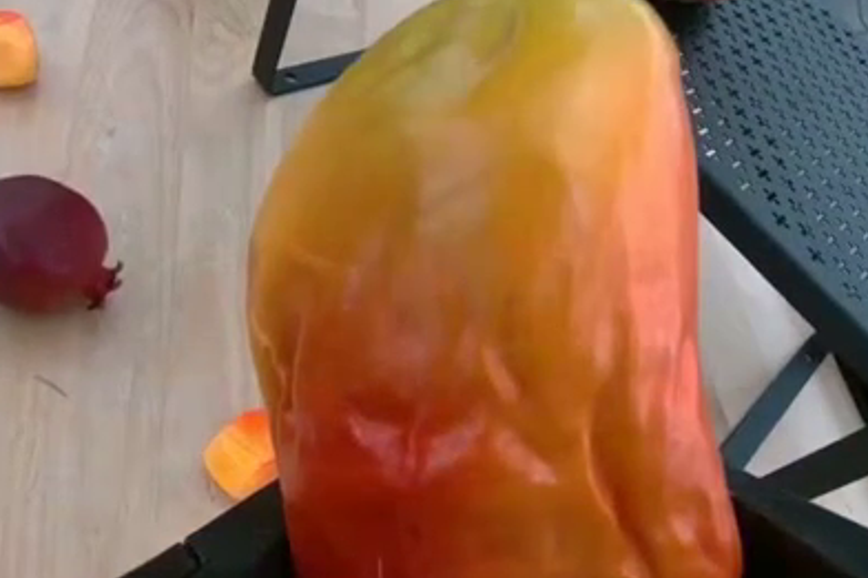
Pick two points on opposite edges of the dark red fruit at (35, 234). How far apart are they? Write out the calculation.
Actual span ≈ 4.6 cm
Edge pixels: (35, 176), (35, 311)
Span in pixels = 311 - 176 = 135 px
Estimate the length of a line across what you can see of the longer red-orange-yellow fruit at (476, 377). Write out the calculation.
Actual span ≈ 4.5 cm
Edge pixels: (267, 402), (695, 353)
Span in pixels = sqrt((695 - 267)^2 + (402 - 353)^2) = 431 px
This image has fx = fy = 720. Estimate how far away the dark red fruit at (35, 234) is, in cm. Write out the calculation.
Distance = focal length * actual span / span in pixels = 720 * 4.6 / 135 = 24.5 cm
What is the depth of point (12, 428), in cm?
24.0
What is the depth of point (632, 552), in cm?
6.8
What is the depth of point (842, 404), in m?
0.433
